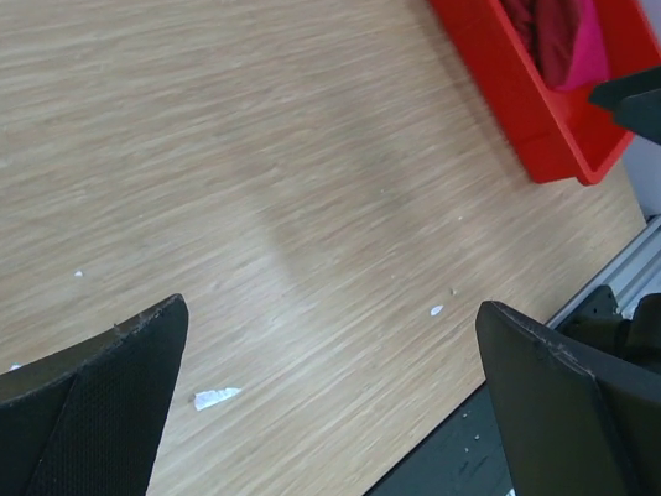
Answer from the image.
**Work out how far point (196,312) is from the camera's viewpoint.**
0.36 m.

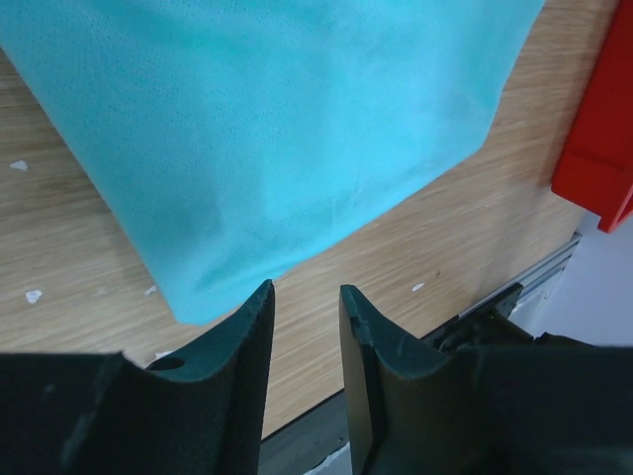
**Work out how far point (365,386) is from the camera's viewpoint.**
0.08 m.

